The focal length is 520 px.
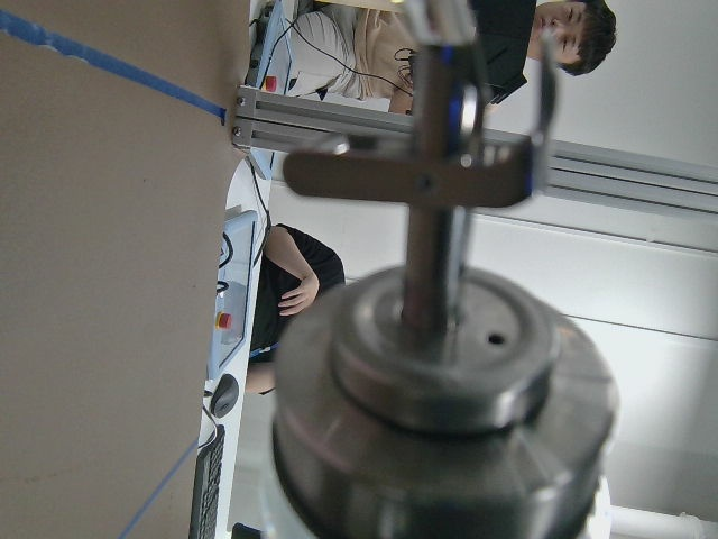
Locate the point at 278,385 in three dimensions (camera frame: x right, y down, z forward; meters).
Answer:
(-0.021, 0.031, 0.134)

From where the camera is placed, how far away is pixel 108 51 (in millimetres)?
327

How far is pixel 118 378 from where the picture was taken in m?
0.418

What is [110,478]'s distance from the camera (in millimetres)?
432

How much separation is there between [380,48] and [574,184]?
3.859 ft

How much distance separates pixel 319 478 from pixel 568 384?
0.064 meters

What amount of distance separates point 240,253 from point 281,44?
1.418 feet

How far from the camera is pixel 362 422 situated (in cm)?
12.0

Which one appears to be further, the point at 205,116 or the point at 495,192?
the point at 205,116

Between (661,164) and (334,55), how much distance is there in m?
1.146

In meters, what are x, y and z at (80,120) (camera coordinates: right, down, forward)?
(-0.168, -0.088, 0.310)

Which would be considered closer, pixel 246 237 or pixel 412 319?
pixel 412 319

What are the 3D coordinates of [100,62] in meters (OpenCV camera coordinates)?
(-0.160, -0.127, 0.319)

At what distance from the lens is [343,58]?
5.073 ft

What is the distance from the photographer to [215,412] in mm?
1089

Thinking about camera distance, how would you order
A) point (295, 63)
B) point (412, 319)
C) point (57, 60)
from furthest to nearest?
point (295, 63) > point (57, 60) > point (412, 319)

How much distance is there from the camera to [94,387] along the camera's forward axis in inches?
14.98

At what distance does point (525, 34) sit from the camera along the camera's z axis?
3.740 feet

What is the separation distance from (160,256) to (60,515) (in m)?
0.211

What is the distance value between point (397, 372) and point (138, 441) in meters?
0.440

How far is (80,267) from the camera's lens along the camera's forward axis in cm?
33.6

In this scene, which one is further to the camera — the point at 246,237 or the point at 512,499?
the point at 246,237

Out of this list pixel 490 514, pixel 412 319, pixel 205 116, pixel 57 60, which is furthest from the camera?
pixel 205 116
